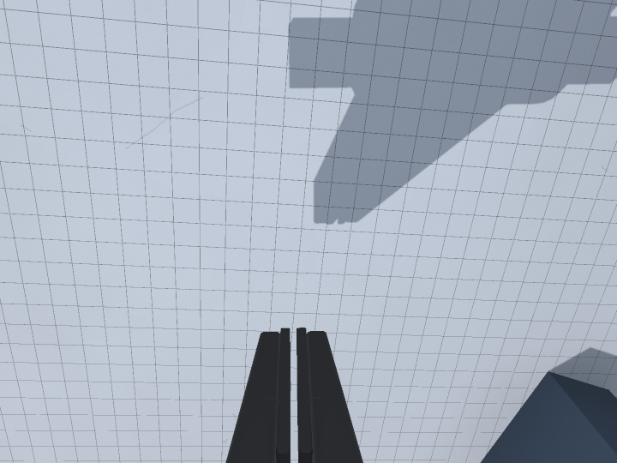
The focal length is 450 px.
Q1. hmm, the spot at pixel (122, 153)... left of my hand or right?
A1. I'm going with left.

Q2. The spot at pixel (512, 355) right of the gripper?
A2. yes

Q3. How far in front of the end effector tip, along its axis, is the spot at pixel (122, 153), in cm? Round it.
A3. The spot at pixel (122, 153) is 5 cm ahead.

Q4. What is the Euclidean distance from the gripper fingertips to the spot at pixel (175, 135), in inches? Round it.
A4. It measures 3 in.

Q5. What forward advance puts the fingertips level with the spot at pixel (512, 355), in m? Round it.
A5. I'd say 0.06 m.

